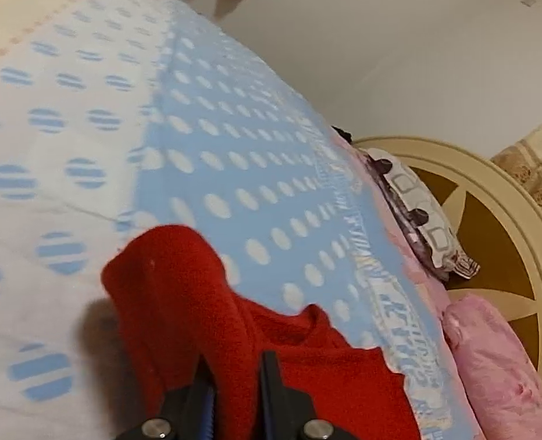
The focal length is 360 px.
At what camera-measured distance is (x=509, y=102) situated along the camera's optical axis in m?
1.378

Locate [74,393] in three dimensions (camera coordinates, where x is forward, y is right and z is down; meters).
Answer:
(0.126, -0.087, 0.076)

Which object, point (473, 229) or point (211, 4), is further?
point (211, 4)

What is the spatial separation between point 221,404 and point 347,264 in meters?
0.428

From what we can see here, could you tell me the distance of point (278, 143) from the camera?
0.606 m

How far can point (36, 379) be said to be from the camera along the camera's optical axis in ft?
0.383

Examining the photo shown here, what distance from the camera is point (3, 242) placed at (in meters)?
0.142

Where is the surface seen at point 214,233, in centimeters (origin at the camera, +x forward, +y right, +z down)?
(29.3, -4.7, 1.1)

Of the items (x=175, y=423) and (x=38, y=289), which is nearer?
(x=175, y=423)

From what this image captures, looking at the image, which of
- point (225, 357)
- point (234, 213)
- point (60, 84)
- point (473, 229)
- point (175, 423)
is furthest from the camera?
point (473, 229)

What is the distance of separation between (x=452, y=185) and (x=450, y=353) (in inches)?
35.91

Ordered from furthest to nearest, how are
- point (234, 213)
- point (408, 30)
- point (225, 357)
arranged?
point (408, 30) → point (234, 213) → point (225, 357)

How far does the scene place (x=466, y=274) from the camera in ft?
3.985

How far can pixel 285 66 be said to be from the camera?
2007 mm

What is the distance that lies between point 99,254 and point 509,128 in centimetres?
173.9

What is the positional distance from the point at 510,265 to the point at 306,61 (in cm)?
157.4

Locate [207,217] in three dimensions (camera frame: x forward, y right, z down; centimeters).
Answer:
(30.1, -5.4, -0.2)

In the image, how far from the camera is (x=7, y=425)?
0.093m

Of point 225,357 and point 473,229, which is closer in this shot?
point 225,357

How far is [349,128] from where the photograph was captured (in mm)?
2052

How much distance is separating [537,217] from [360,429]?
132.1 centimetres

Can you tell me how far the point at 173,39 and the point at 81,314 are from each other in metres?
0.520

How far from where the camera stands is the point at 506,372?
69.1cm
